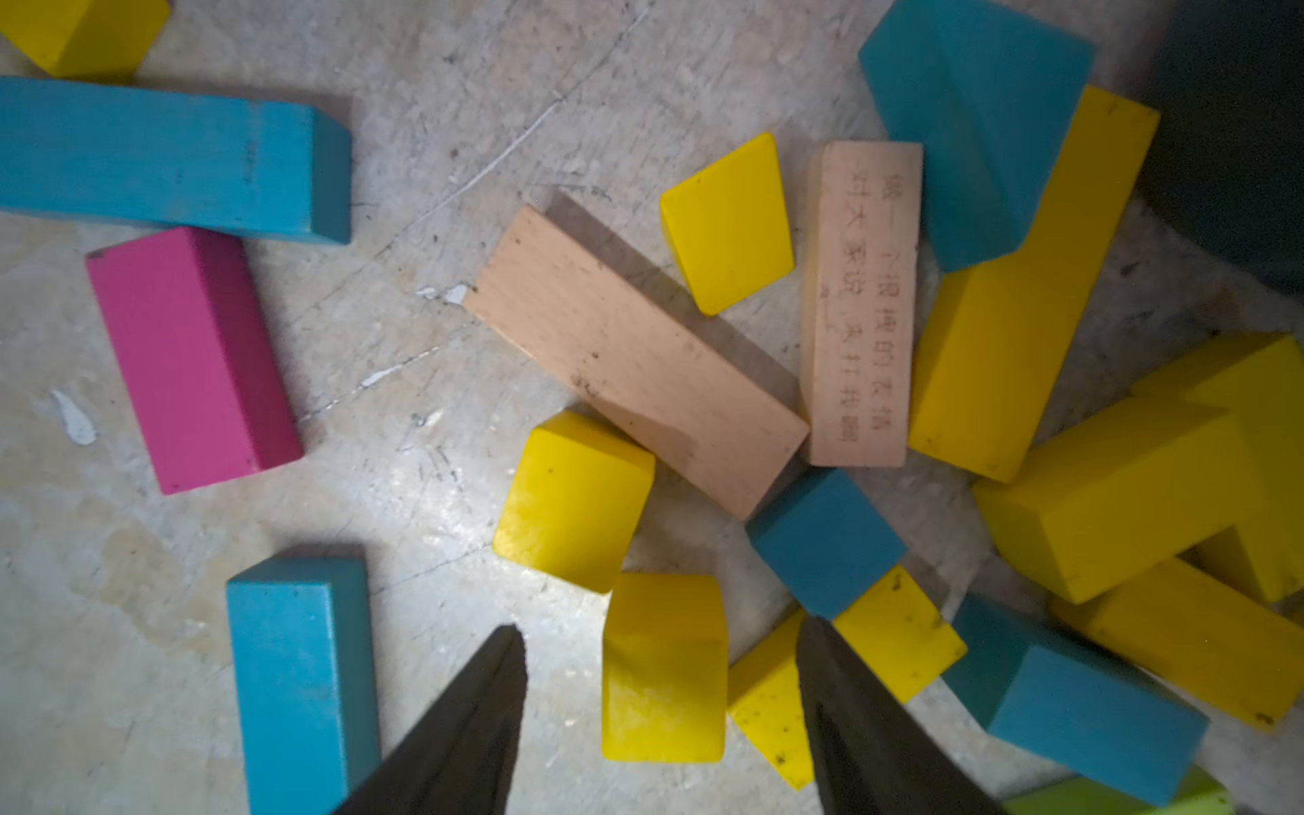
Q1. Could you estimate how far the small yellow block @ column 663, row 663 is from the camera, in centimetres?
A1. 10.8 centimetres

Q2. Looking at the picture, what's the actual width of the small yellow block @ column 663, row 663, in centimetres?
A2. 3.0 centimetres

